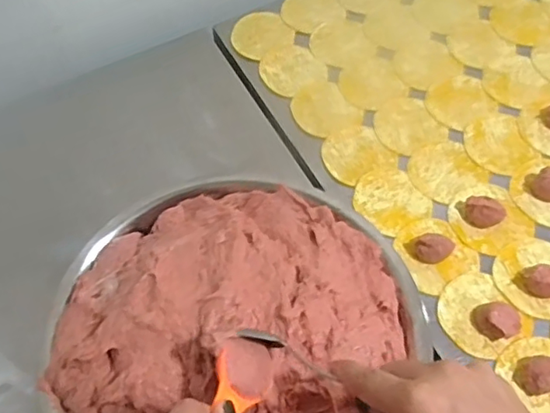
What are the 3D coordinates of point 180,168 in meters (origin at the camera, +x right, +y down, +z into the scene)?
(-0.112, -0.045, 0.684)

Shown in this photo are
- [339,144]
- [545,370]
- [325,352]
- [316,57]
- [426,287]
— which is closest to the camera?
[325,352]

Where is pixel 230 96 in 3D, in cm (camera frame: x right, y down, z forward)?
(-5.6, -13.6, 71.8)

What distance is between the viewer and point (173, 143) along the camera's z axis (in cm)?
70.6

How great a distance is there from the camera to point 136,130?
723 mm

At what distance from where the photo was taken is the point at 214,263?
1.389 ft

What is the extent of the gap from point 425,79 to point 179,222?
15.48 inches

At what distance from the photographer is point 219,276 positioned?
40.9cm

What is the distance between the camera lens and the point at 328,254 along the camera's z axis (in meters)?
0.46

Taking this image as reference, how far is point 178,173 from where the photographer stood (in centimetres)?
68.0

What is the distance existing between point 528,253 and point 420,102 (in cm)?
21.2

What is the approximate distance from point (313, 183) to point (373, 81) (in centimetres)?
16.4

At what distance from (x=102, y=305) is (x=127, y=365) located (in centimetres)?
6.2

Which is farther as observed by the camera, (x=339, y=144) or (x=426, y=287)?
(x=339, y=144)

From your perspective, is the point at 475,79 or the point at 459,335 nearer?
the point at 459,335

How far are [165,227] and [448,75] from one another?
42.5 cm

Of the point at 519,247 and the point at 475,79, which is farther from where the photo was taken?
the point at 475,79

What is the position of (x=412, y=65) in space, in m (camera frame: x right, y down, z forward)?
(0.167, -0.172, 0.719)

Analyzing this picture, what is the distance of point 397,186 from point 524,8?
0.33 metres

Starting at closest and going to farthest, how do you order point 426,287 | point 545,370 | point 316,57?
point 545,370 < point 426,287 < point 316,57

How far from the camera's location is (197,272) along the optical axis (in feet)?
1.38

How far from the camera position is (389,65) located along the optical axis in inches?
28.44

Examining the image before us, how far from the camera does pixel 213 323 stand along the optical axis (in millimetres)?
391
